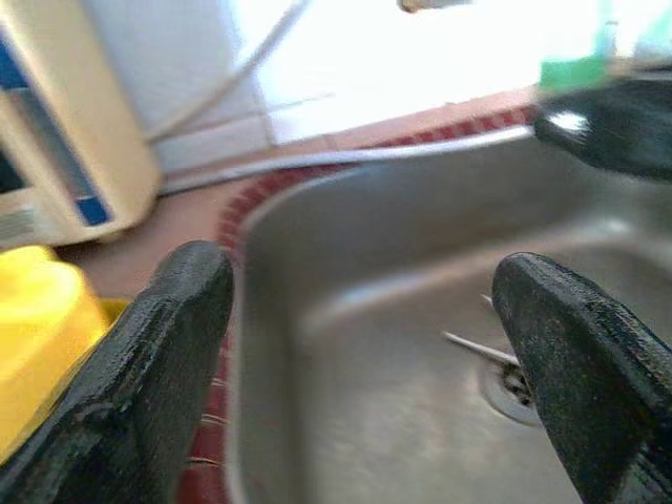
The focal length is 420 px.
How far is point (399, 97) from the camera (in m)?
0.442
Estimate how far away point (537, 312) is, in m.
0.085
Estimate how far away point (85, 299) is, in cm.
16.5
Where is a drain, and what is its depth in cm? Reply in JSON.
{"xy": [505, 387], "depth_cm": 33.9}
